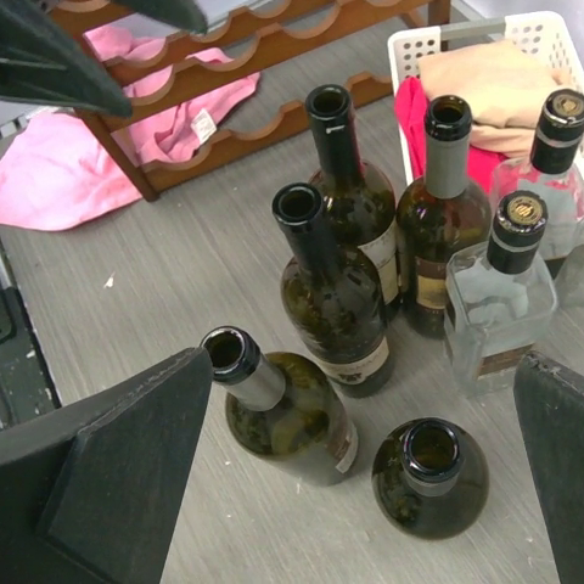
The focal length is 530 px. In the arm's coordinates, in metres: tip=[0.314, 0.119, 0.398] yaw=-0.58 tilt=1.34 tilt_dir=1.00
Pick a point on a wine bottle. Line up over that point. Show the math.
Wine bottle: at (290, 425)
Spot straight below the gripper: (379, 472)
Error right in the picture ≈ -0.057 m
Error up in the picture ≈ 0.028 m
Picture right, in the arm's axes = (cos(yaw), sin(yaw)) = (cos(-0.58), sin(-0.58)) = (0.836, -0.548)
Picture up, in the arm's axes = (-sin(yaw), cos(yaw)) = (0.548, 0.836)
Move = error right * picture right + error up * picture up = -0.057 * (0.836, -0.548) + 0.028 * (0.548, 0.836) = (-0.032, 0.055) m
Goal = tip + move = (0.314, 0.119) + (-0.032, 0.055) = (0.282, 0.174) m
Distance to move = sqrt((-0.032)^2 + 0.055^2) = 0.064 m
Lined up before moving (within 0.02 m)? 0.064 >= 0.02, so no
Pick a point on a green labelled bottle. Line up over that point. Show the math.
Green labelled bottle: at (430, 471)
Spot straight below the gripper: (379, 472)
Error right in the picture ≈ 0.024 m
Error up in the picture ≈ -0.015 m
Picture right, in the arm's axes = (cos(yaw), sin(yaw)) = (cos(-0.58), sin(-0.58)) = (0.836, -0.548)
Picture up, in the arm's axes = (-sin(yaw), cos(yaw)) = (0.548, 0.836)
Move = error right * picture right + error up * picture up = 0.024 * (0.836, -0.548) + (-0.015) * (0.548, 0.836) = (0.012, -0.026) m
Goal = tip + move = (0.314, 0.119) + (0.012, -0.026) = (0.326, 0.093) m
Distance to move = sqrt(0.012^2 + (-0.026)^2) = 0.029 m
Lined up before moving (within 0.02 m)? 0.029 >= 0.02, so no
